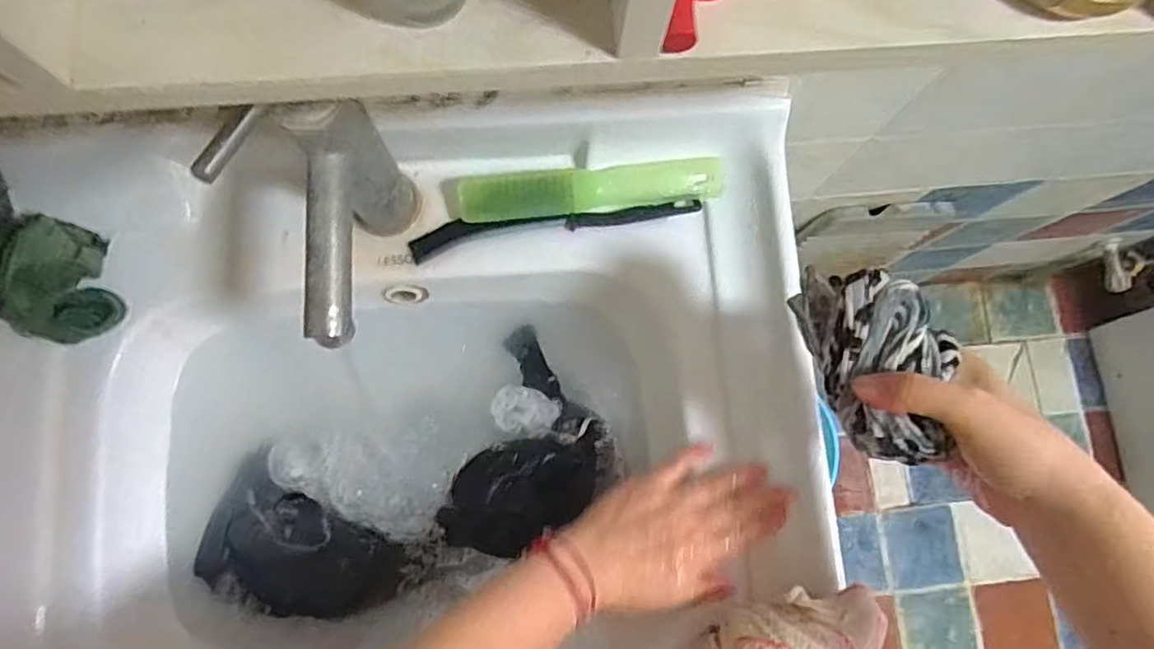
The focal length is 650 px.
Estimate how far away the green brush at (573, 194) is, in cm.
51.1
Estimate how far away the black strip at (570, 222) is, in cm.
50.9
